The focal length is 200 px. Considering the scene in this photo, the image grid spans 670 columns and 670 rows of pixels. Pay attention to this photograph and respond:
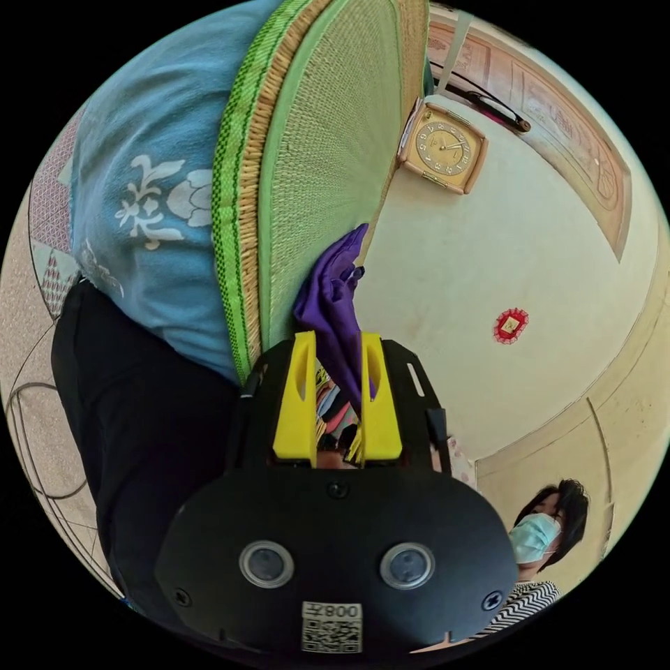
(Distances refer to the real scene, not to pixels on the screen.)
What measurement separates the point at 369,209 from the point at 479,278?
2.996 feet

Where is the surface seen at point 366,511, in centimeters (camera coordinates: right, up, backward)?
(0.8, -4.7, -4.2)

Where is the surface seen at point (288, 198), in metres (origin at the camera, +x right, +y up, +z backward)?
(-0.039, 0.112, -0.128)

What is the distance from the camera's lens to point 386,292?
1.28m

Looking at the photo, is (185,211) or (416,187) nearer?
(185,211)

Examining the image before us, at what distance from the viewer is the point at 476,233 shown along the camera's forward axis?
0.88 m

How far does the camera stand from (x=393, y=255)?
3.697ft

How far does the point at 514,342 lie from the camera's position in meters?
1.20

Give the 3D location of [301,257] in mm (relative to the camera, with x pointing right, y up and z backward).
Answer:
(-41, 96, -213)

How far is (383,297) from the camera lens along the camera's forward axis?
131.4cm

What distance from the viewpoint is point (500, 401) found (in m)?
1.59

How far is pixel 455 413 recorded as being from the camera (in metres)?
1.86

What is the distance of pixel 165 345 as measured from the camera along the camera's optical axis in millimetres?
167

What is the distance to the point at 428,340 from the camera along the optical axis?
1.43 m

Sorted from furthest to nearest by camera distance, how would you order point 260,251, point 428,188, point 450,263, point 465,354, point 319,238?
point 465,354
point 450,263
point 428,188
point 319,238
point 260,251

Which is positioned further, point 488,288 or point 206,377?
point 488,288

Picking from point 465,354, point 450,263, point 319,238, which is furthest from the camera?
point 465,354

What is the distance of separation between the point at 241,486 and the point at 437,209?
129.7 centimetres

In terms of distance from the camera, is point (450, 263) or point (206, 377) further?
point (450, 263)

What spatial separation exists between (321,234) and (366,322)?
1.23 meters

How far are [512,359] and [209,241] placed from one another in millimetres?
1991

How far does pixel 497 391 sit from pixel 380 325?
1.41 m

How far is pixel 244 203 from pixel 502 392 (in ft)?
7.55
